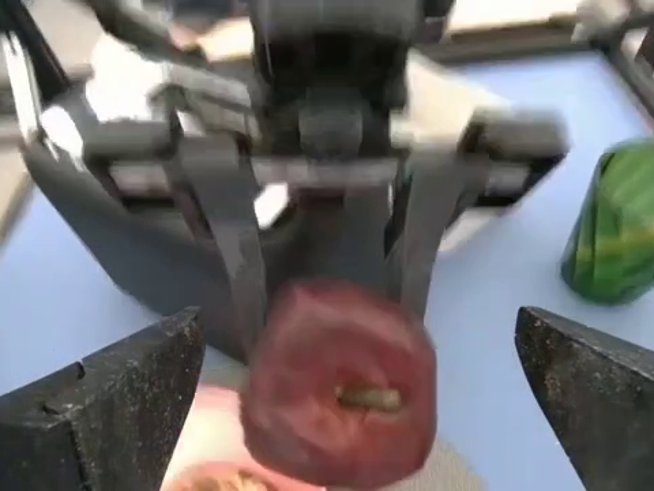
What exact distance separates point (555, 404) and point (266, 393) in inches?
2.70

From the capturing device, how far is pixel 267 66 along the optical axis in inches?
6.38

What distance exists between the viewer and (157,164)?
16.7 cm

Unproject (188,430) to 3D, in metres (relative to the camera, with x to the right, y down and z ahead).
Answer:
(-0.103, 0.137, 0.320)

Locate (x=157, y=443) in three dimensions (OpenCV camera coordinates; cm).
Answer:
(-3.2, 3.7, 8.0)

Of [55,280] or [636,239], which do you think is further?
[55,280]

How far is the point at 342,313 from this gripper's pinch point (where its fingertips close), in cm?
1.2

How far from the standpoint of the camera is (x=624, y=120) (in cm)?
49.1

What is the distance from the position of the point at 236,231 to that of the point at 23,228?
0.44 m

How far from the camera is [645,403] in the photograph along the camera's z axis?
0.227 ft

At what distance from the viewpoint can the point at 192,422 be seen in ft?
1.06

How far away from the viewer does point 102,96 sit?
292 millimetres

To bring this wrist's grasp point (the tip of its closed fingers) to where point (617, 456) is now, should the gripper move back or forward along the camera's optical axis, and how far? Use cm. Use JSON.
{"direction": "back", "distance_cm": 3.5}

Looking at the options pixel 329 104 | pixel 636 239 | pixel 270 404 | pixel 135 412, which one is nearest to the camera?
pixel 135 412

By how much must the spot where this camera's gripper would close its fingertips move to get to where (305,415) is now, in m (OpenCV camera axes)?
(-0.014, 0.026, 0.005)

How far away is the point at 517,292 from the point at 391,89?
270 mm

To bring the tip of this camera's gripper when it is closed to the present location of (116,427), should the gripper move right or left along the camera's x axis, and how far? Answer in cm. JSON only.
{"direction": "left", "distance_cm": 4.1}

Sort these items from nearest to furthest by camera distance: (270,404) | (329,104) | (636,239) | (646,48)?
(270,404)
(329,104)
(636,239)
(646,48)

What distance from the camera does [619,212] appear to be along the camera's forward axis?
29.1cm

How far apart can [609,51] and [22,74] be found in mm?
733

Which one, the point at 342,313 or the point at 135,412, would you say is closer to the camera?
the point at 135,412

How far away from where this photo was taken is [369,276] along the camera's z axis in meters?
0.31

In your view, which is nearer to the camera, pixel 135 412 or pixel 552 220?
pixel 135 412

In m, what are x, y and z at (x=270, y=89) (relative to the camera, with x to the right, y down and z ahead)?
(-0.022, -0.060, 0.167)

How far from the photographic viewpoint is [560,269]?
0.39 metres

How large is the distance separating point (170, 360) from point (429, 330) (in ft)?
1.01

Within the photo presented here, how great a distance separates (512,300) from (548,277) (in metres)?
0.04
